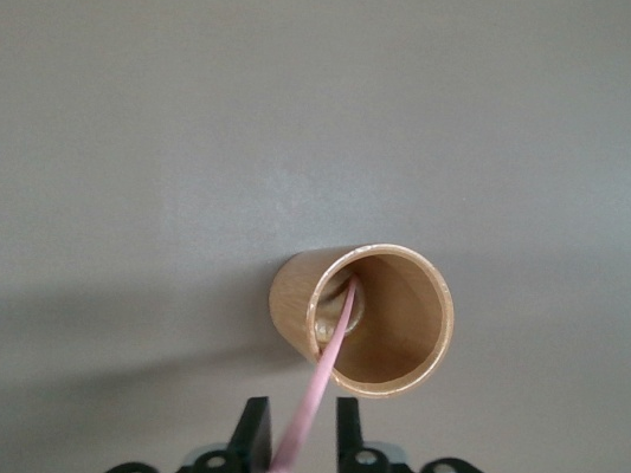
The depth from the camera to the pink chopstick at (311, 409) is 6.3 inches.
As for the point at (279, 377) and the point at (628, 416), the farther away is the point at (628, 416).
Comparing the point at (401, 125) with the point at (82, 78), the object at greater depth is the point at (401, 125).
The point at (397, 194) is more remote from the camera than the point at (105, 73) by 1.9 inches.
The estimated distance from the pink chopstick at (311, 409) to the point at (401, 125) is 10.6 inches.
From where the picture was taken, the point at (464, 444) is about 14.9 inches away.
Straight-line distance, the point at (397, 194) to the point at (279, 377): 6.7 inches.
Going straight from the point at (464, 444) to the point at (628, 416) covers 7.1 inches.
